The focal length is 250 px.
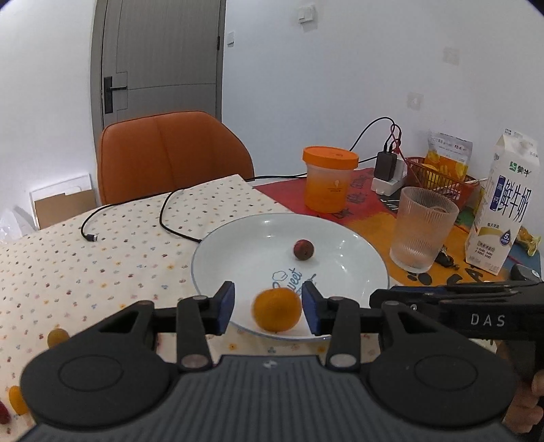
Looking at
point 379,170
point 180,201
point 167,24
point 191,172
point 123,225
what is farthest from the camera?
point 167,24

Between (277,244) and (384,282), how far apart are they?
0.146m

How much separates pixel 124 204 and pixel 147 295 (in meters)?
0.271

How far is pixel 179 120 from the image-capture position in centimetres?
65.2

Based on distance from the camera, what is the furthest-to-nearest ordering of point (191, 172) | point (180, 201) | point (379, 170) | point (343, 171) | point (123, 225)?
1. point (191, 172)
2. point (379, 170)
3. point (180, 201)
4. point (343, 171)
5. point (123, 225)

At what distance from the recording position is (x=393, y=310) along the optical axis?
0.281 feet

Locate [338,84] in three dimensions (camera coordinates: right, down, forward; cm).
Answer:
(26.4, -54.8, 84.0)

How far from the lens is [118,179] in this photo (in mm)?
469

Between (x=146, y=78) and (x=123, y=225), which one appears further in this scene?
(x=146, y=78)

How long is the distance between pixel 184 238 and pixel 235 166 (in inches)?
17.40

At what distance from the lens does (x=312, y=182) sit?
0.446 m

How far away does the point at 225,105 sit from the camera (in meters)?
1.568

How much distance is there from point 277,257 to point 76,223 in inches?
14.57

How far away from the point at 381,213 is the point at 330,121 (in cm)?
60.9

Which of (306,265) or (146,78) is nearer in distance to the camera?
(306,265)

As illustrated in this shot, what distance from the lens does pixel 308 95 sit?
98.6 centimetres

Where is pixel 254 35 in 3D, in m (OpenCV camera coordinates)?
(-0.088, -1.076, 1.129)

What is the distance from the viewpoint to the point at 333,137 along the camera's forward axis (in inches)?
37.51

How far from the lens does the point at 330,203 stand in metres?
0.449

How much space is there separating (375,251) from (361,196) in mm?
296

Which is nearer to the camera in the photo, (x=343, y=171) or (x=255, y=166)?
(x=343, y=171)

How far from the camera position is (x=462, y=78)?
18.08 inches

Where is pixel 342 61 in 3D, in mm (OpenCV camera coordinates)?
(275, -627, 780)
